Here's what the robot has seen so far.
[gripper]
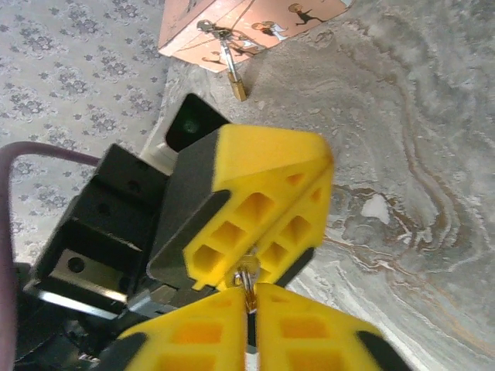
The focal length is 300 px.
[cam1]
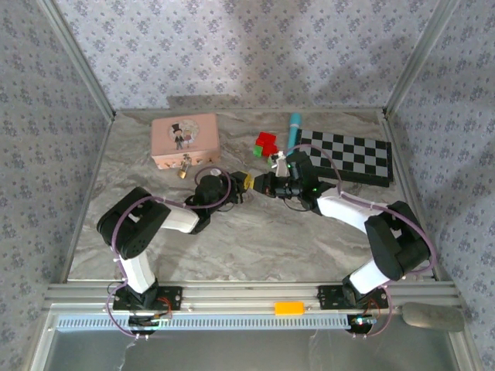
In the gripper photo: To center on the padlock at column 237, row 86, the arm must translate left.
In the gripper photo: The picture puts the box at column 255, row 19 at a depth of 27.6 centimeters.
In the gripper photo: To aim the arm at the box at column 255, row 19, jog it 0.4 centimeters to the right and 8.9 centimeters up.
